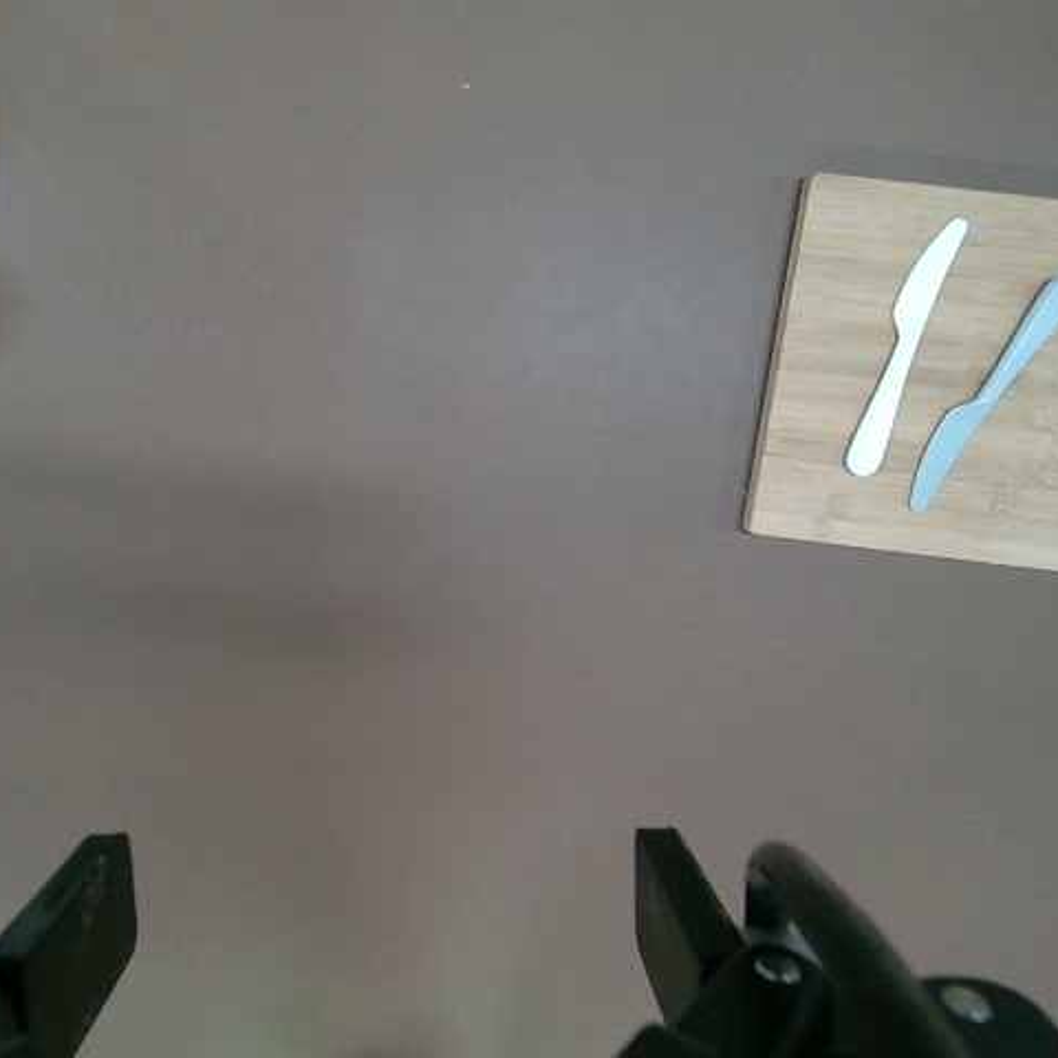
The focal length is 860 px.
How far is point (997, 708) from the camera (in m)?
0.614
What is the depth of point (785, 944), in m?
0.111
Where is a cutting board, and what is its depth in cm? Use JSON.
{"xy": [1034, 494], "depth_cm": 57.7}
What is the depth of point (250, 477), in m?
0.602
